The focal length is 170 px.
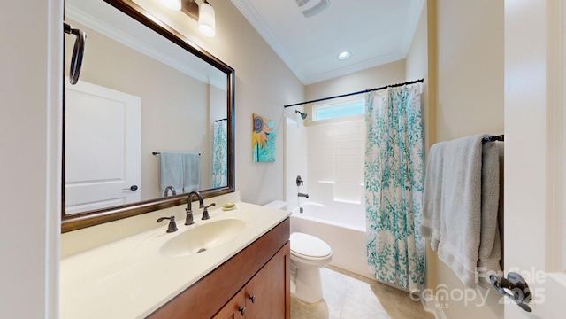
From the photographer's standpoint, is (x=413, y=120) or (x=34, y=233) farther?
(x=413, y=120)

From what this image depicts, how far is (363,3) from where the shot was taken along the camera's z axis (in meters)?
1.50

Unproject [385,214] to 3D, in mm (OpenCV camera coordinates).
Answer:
(961, 520, 1601)

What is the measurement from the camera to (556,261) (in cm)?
34

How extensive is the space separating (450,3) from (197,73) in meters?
1.73

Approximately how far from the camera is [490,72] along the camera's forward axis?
0.77m

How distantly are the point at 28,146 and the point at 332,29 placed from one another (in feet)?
7.36

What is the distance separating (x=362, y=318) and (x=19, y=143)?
1899 mm

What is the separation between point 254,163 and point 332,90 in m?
1.83

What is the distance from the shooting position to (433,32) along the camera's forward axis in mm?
1323

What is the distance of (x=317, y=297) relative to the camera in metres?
1.45

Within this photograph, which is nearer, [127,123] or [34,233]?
[34,233]

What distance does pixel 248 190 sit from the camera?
5.28ft

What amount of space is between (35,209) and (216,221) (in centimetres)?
83

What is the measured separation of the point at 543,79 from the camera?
365mm

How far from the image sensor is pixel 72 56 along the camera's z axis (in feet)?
2.02

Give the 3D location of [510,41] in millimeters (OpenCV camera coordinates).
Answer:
(603, -313, 450)

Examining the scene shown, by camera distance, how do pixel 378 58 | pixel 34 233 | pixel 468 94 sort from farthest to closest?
1. pixel 378 58
2. pixel 468 94
3. pixel 34 233

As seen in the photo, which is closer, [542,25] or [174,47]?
[542,25]

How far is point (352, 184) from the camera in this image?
8.27 ft

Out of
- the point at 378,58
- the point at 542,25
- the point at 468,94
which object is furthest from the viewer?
the point at 378,58

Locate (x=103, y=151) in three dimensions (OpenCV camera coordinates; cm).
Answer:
(-81, -3, 76)

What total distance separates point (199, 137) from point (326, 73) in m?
2.26
